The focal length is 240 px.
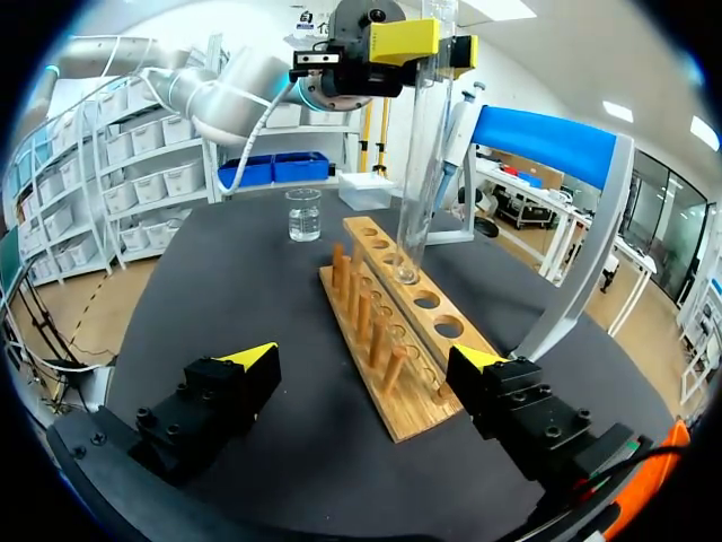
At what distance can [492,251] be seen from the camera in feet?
1.451

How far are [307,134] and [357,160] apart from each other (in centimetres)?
56.0

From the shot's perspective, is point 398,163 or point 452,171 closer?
point 452,171

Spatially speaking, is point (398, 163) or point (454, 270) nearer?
point (454, 270)

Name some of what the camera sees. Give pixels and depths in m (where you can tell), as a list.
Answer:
- rack (389, 340)
- pipette (450, 146)
- tube (416, 146): 0.136 m
- glass beaker (302, 213)

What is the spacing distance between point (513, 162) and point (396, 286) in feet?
10.989

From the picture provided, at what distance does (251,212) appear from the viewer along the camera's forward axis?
0.528 metres

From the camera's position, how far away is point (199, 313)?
24.5cm

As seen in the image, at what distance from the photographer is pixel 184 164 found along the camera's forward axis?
145.2cm

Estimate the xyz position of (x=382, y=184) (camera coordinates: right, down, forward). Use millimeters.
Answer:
(41, -189, 551)

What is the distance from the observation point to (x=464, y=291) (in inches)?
12.81

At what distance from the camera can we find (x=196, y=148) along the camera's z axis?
156.8 cm

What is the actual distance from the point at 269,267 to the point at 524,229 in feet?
11.236

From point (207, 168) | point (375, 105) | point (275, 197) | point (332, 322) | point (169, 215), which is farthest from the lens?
point (375, 105)

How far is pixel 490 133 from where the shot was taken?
0.263 m

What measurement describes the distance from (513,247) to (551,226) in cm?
167.1

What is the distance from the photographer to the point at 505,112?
0.233 metres

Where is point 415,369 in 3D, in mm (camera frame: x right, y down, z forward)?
(46, 97, 199)
